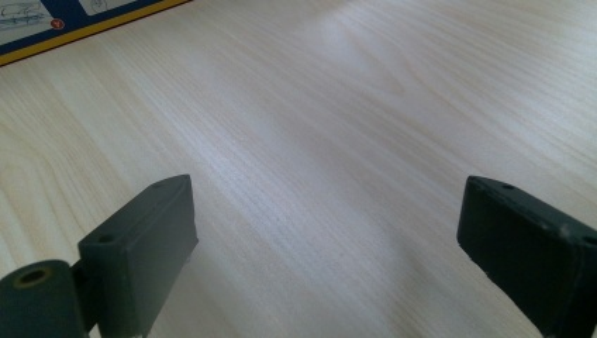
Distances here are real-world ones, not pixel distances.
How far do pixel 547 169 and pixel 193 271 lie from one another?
0.161 meters

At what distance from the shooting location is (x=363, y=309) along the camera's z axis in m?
0.110

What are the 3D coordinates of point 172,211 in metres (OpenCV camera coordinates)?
(-0.031, 0.011, 0.074)

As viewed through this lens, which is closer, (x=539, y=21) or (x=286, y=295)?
(x=286, y=295)

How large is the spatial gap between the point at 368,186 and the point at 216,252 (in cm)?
6.9

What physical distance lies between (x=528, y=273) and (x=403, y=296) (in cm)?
5.1

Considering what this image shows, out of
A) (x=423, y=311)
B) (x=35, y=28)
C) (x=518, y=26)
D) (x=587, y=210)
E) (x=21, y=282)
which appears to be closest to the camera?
(x=21, y=282)

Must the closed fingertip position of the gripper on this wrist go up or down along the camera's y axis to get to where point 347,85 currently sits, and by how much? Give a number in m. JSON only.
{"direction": "up", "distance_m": 0.051}

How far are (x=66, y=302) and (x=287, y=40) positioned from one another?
0.166 metres

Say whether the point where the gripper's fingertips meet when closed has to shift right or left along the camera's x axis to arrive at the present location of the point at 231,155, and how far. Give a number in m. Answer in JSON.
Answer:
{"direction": "left", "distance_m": 0.039}

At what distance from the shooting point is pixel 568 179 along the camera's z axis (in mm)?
138

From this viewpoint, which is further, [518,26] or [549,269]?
[518,26]

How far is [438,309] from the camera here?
110mm

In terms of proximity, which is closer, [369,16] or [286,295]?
[286,295]

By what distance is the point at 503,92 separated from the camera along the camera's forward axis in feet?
0.538

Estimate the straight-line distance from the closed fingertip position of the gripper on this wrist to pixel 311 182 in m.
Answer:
0.022

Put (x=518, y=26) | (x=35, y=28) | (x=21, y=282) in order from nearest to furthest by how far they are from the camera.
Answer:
(x=21, y=282) < (x=35, y=28) < (x=518, y=26)

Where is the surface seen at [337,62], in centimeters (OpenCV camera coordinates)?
(2.2, -5.9, 17.1)

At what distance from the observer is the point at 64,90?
0.154 metres

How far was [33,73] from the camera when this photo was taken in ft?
0.521

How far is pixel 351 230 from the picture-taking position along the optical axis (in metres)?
0.124

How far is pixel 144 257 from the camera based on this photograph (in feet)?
0.205

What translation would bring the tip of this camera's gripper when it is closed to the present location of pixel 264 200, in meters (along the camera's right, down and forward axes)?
(-0.023, 0.007, 0.017)

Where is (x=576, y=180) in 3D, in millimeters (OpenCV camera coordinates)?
(127, 6, 138)

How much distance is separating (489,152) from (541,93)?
0.185ft

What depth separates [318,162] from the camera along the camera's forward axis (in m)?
0.139

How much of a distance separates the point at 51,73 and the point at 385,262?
189mm
